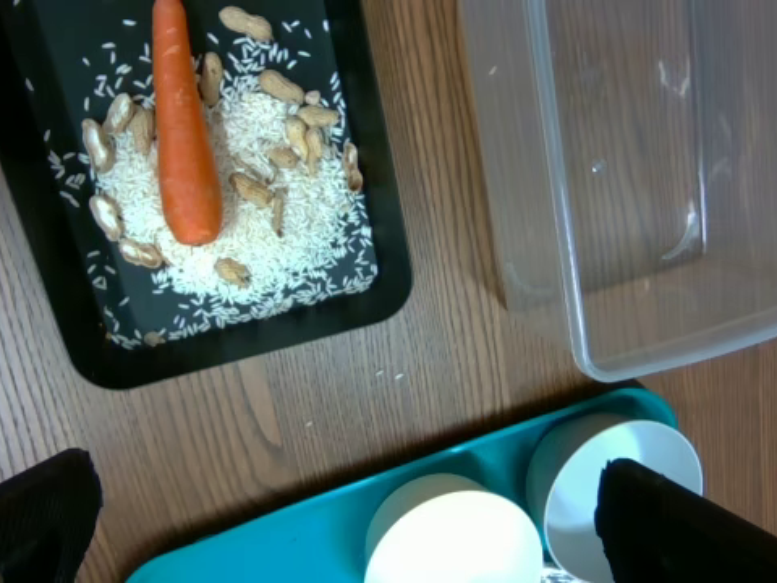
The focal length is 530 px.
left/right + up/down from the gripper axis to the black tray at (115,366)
The sideways and vertical offset from the gripper's axis to the black tray at (115,366) is 5.2 inches left and 3.8 inches down.

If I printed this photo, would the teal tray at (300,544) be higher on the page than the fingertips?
No.

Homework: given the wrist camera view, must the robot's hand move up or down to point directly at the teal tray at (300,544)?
Judging by the wrist camera, the tool tip reaches alignment with the teal tray at (300,544) by moving down.

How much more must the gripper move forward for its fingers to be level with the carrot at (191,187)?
The remaining forward travel before the fingers are even with the carrot at (191,187) is 7.6 inches.

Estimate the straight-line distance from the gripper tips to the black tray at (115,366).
The straight-line distance between the gripper tips and the black tray at (115,366) is 9.5 inches.

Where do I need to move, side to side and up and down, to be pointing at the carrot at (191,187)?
Relative to where the gripper currently aims, the carrot at (191,187) lies 3.2 inches left and 0.1 inches up.

